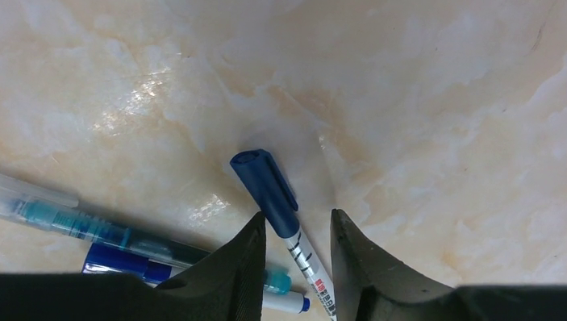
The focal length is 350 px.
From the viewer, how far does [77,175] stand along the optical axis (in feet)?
0.435

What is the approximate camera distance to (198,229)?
0.498 feet

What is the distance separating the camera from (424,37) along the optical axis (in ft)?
0.399

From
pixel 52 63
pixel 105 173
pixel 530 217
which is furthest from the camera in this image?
pixel 530 217

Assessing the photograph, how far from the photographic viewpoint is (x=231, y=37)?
0.377 ft

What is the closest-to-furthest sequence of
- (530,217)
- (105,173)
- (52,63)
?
(52,63) < (105,173) < (530,217)

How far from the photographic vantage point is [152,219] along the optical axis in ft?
0.480

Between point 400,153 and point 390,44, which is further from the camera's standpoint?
point 400,153

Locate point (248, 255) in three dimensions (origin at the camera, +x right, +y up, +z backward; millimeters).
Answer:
(-9, -26, -96)

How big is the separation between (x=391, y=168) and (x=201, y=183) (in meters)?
0.080

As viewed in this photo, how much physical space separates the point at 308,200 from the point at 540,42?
0.357 feet

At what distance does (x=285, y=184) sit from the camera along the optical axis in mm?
143

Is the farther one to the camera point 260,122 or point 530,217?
point 530,217

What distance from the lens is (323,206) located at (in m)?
0.153

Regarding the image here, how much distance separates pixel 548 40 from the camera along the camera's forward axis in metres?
0.127

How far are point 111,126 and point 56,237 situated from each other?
0.058 m

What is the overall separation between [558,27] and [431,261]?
0.393ft

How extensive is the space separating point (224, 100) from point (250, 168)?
26 millimetres

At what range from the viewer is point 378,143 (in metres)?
0.141

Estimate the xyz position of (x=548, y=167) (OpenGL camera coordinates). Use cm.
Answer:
(12.6, -0.3, -15.8)

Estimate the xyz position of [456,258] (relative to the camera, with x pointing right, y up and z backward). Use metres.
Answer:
(0.094, -0.053, -0.182)

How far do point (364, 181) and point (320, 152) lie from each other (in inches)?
1.00

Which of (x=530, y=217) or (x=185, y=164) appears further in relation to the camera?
(x=530, y=217)
